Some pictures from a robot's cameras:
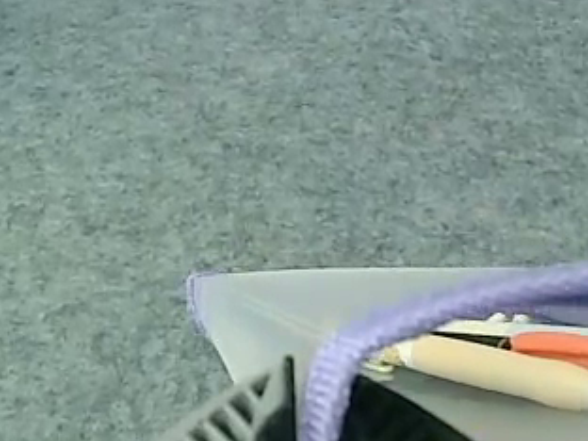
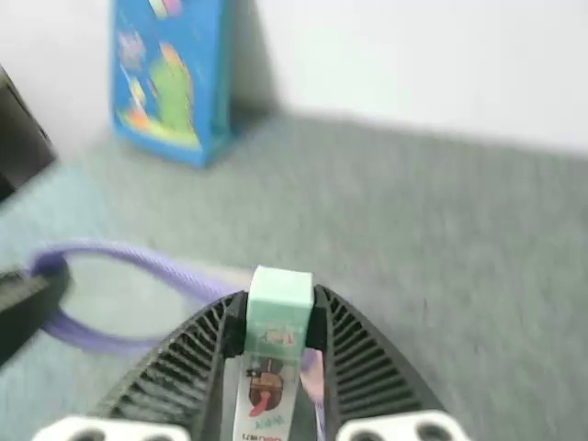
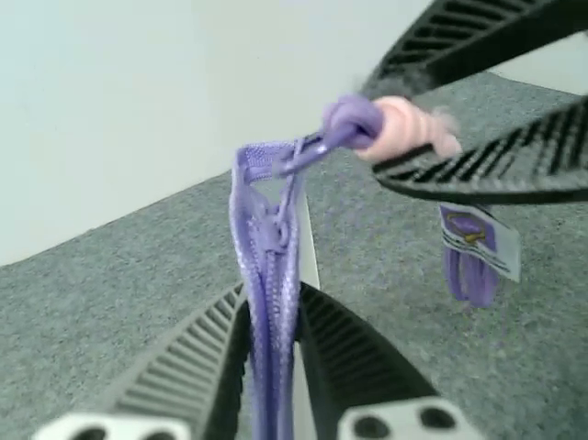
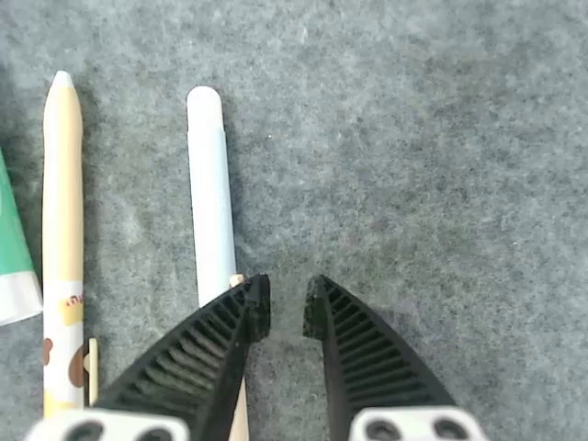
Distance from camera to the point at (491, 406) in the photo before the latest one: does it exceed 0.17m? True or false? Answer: True
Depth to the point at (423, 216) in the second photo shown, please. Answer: About 0.407m
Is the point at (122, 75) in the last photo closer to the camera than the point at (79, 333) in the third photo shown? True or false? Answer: True
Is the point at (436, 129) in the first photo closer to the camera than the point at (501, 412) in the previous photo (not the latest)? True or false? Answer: False
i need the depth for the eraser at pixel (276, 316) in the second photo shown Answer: About 0.120m
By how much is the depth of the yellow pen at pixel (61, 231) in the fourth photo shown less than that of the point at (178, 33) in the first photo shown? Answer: 0.301m
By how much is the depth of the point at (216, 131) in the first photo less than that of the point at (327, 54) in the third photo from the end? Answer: 0.116m
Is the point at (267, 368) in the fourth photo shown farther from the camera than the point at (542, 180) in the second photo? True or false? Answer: False
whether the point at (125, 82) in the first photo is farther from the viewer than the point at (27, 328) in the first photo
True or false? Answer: True
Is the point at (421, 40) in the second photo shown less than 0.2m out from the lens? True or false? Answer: False
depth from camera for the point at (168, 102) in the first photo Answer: About 0.399m
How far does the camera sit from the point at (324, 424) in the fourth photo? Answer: About 0.132m
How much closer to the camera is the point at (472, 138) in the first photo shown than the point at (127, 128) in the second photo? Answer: 0.215m
